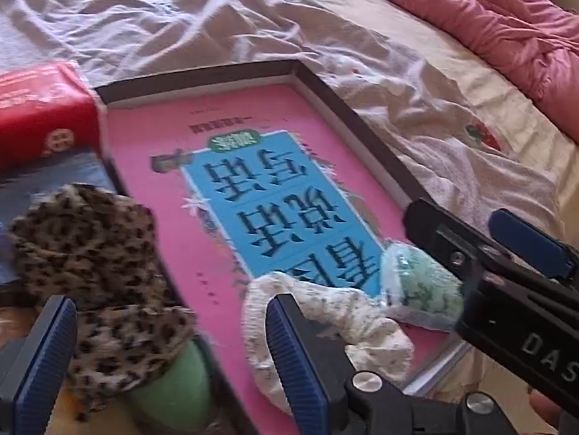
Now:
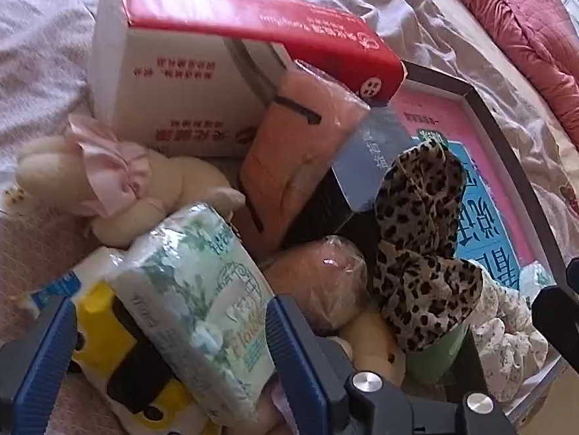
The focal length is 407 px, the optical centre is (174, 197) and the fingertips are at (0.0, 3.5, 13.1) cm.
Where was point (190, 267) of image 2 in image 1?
out of view
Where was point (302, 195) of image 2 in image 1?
out of view
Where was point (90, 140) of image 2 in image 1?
out of view
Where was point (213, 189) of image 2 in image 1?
out of view
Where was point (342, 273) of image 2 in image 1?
[3, 341]
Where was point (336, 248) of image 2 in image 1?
out of view
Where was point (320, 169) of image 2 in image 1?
out of view
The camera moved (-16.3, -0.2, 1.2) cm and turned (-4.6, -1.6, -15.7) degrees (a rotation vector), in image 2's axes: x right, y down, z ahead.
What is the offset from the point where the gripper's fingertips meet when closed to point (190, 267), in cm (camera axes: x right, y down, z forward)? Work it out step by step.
In image 1: out of view, so can't triangulate
Depth by eye ≈ 13.6 cm
Right of the camera = (x − centre x) × depth ÷ focal length = (190 − 174) × 13.6 ÷ 407 = 0.5 cm
Down from the camera = (y − centre y) × depth ÷ focal length = (267 − 197) × 13.6 ÷ 407 = 2.3 cm
From the fingertips = (right, down, depth) − fingertips = (0.5, 2.3, 13.6) − (0.0, 3.5, 13.1) = (0.5, -1.2, 0.5) cm
Is that point where the fingertips would close? maybe
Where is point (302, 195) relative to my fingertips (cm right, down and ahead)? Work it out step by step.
In image 1: out of view, so can't triangulate
Depth by eye ≈ 18.3 cm
Right of the camera ≈ 6.0 cm
Down from the camera ≈ -0.1 cm
From the fingertips = (right, down, depth) − fingertips = (6.0, -0.1, 18.3) − (0.0, 3.5, 13.1) = (6.0, -3.6, 5.2) cm
Is that point where the fingertips would close? no
